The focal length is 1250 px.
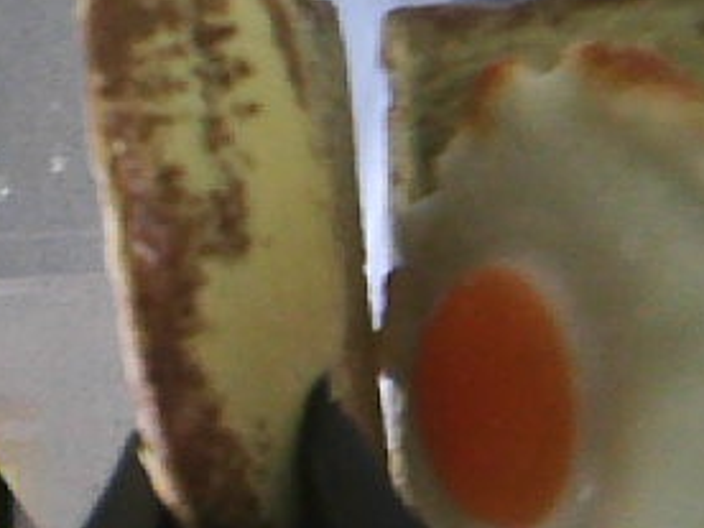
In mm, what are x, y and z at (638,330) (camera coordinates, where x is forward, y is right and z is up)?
(158, 34, -8)

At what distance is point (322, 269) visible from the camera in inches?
4.23

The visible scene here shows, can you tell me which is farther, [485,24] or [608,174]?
[485,24]

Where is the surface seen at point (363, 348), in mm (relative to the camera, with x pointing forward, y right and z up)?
(149, 1, -10)

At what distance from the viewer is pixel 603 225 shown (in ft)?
0.539

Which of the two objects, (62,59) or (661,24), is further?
(62,59)

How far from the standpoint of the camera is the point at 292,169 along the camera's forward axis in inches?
4.09

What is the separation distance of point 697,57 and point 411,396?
0.079m

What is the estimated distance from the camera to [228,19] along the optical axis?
10.3cm

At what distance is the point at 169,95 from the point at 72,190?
51.5 cm

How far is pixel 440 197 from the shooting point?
20.6cm

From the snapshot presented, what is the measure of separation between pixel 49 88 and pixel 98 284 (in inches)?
5.37

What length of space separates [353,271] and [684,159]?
0.042 metres

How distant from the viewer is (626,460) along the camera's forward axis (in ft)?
0.527

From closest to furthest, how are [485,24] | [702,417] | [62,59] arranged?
[702,417] < [485,24] < [62,59]

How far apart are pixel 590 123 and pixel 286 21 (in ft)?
0.227

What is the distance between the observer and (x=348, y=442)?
10.6cm

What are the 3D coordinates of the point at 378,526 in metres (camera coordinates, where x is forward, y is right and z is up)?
(0.094, 0.002, -0.019)

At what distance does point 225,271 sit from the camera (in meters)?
0.098

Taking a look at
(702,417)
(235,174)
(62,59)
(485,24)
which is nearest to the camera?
(235,174)

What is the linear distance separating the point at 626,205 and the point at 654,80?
16 millimetres

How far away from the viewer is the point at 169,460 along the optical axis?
0.097m
